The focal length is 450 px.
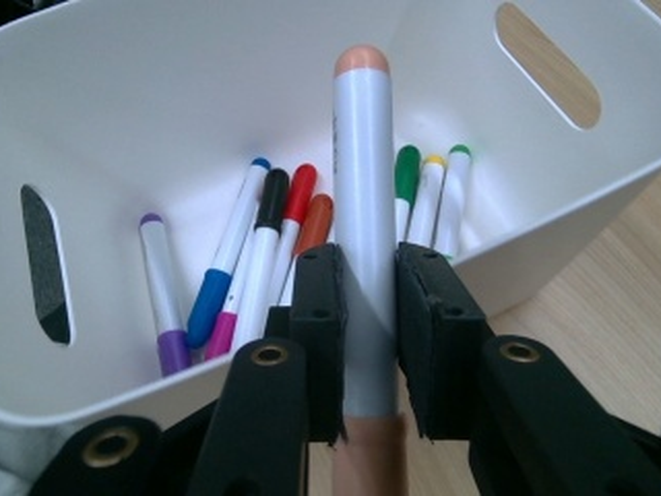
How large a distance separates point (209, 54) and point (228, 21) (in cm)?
2.0

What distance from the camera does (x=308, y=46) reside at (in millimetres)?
262

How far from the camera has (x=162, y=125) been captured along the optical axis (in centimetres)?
25.8

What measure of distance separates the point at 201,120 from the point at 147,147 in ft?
0.12

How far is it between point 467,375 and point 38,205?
0.25 meters

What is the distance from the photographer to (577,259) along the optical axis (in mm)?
279

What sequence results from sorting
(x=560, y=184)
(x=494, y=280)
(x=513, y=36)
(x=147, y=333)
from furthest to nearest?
(x=513, y=36) > (x=147, y=333) > (x=560, y=184) > (x=494, y=280)

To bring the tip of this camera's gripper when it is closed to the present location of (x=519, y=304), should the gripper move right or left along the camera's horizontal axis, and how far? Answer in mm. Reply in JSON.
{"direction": "right", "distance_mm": 105}

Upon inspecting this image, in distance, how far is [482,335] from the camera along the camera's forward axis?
69mm

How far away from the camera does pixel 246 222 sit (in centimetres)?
28.9

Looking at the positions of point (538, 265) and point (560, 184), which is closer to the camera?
point (538, 265)

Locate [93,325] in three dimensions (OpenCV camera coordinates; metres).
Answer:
(-0.109, 0.036, 0.205)

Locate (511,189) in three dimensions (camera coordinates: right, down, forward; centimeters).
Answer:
(11.2, -3.7, 27.9)

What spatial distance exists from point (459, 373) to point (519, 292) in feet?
0.59

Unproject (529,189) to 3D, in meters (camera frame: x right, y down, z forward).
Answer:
(0.117, -0.035, 0.264)

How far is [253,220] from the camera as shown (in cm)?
29.2

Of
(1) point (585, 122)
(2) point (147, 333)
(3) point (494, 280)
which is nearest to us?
(3) point (494, 280)

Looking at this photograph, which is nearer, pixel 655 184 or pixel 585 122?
pixel 655 184

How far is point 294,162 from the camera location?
31.6cm

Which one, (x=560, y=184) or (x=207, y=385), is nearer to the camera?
(x=207, y=385)

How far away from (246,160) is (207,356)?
0.438ft

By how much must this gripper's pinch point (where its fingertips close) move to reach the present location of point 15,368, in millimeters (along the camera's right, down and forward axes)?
(-110, 33, 31)

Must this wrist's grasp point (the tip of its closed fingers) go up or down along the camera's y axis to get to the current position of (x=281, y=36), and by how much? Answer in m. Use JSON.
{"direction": "up", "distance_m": 0.125}

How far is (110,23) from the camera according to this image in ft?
0.68

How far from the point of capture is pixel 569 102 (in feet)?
1.09

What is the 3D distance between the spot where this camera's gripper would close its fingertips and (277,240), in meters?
0.17

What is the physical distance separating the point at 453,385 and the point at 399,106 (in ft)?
0.91
